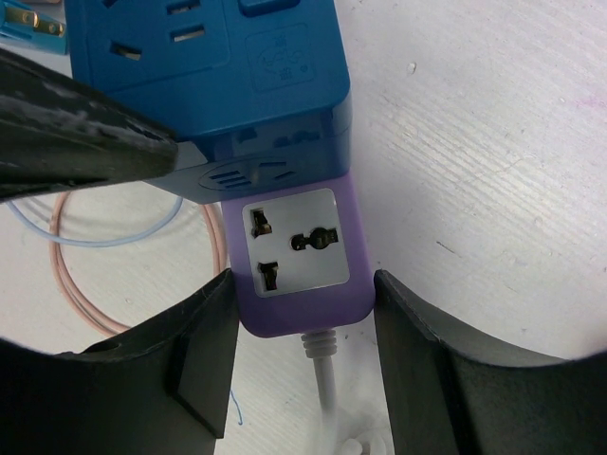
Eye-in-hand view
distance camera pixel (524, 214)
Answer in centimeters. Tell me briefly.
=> The depth of pixel (524, 214) is 16.4 cm.
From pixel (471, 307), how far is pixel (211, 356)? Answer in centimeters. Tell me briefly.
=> The distance of pixel (471, 307) from pixel (211, 356) is about 12.5 cm.
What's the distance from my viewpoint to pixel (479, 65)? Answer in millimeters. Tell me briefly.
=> Measured from the camera, pixel (479, 65) is 160 mm away.
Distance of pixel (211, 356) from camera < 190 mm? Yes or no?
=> Yes.
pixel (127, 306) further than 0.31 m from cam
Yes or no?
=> No.
